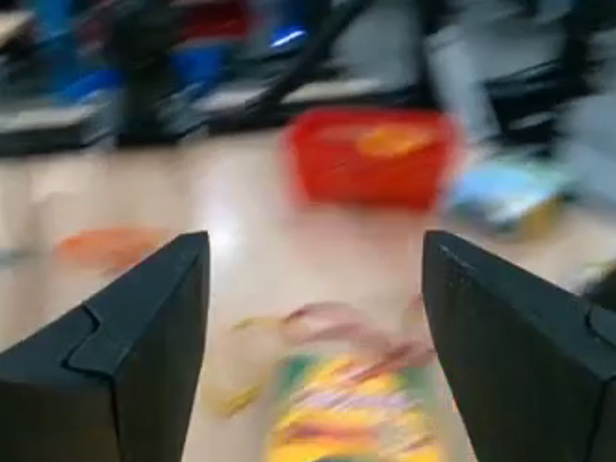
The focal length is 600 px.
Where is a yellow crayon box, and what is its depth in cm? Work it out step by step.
Location: (353, 438)
Opposite edges: (277, 420), (431, 420)
Span in the image = 431 - 277 = 154 px
Real span ≈ 7.0 cm
Depth = focal length * real span / span in the image = 600 * 7.0 / 154 = 27.3 cm
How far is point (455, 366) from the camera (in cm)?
9.2
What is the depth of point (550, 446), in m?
0.07
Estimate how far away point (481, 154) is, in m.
0.66
